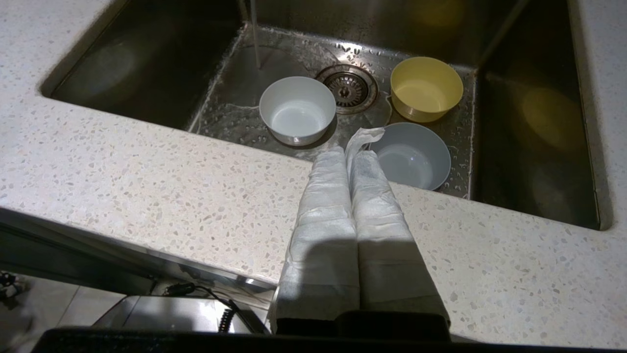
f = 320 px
Which of the two, the spot at (29, 130) or the yellow bowl near (425, 88), is further from the camera? The yellow bowl near (425, 88)
How much is the distance from the drain strainer near (347, 87) to the white bowl near (297, 109) (cm)? Roughly is fine. 10 cm
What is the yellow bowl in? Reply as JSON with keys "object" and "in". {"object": "yellow bowl", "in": "sink"}
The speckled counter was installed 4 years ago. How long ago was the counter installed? The counter was installed 4 years ago.
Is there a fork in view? No, there's no fork.
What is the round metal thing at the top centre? It is a sink drain.
